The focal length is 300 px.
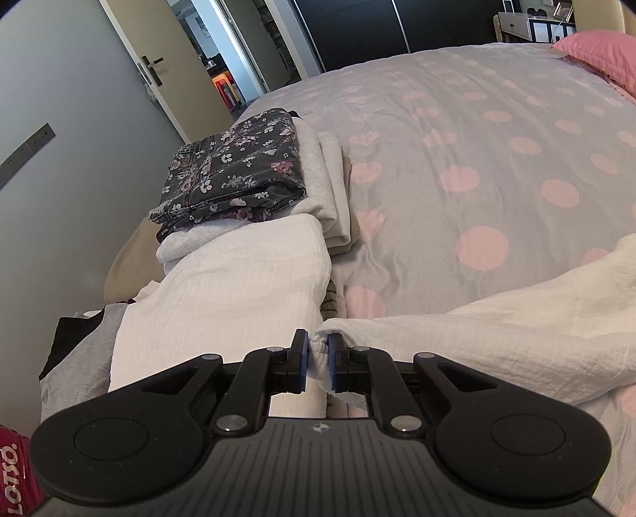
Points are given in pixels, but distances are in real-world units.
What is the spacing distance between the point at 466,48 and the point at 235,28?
9.502 feet

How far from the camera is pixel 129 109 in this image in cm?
137.3

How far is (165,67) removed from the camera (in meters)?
1.551

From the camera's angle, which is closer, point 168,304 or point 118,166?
point 168,304

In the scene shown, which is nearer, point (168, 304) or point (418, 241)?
point (168, 304)

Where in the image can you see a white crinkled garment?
(496, 330)

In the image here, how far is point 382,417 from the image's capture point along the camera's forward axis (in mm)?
64

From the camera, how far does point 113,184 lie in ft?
4.334

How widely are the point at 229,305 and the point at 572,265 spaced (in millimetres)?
395

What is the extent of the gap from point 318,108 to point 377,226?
2.148 feet

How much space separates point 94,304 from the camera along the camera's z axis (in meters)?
1.188

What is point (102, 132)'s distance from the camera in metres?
1.219

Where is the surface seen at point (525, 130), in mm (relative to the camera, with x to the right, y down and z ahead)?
(434, -293, 473)

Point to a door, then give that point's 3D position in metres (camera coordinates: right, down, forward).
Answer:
[158,71], at (-1.101, -1.339, 1.484)

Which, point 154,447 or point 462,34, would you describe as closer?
point 154,447

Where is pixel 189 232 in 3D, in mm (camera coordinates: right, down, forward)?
(-176, -48, 371)

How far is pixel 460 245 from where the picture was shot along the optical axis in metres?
0.356

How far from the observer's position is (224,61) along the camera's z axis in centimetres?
285.1

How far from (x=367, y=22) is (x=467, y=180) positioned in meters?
2.182
